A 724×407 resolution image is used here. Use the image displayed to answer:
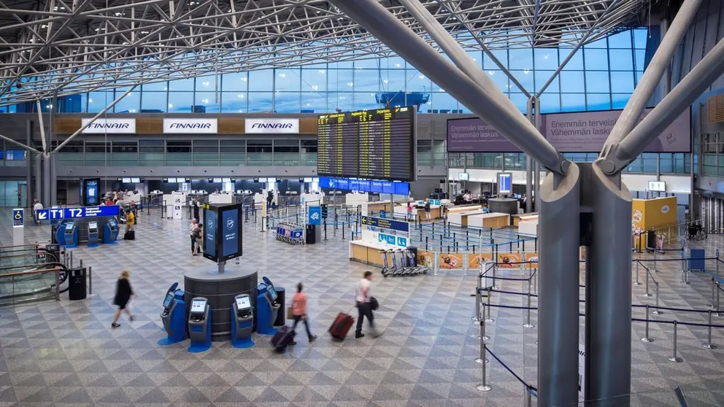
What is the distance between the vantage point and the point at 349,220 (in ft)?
94.9

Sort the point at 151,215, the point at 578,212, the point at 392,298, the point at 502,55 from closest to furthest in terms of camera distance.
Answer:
the point at 578,212
the point at 392,298
the point at 151,215
the point at 502,55

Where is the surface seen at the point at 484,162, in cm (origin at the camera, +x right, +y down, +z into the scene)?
(900, -302, 4119)

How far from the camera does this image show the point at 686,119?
25.2 m

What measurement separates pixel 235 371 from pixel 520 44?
40802 millimetres

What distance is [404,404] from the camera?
786 centimetres

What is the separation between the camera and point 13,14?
74.4 feet

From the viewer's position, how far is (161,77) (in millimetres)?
41219

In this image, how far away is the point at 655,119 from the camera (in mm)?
4680

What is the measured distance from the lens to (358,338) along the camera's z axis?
10.9m

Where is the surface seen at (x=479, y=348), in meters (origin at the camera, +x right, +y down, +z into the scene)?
(2.12, 2.62, 10.17)

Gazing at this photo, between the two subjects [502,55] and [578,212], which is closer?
[578,212]

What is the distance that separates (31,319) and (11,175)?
37.1m

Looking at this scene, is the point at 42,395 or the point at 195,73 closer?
the point at 42,395

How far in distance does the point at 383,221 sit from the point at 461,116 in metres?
26.2

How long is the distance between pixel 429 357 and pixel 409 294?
15.3 ft

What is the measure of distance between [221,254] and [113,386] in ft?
11.9

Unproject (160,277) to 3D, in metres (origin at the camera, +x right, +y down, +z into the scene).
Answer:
(-5.89, 2.17, 16.48)

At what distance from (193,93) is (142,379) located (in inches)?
1594

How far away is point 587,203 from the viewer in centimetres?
541

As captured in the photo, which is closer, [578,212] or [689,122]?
[578,212]

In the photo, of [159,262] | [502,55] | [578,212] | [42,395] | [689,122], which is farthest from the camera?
[502,55]

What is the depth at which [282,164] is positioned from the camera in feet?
144
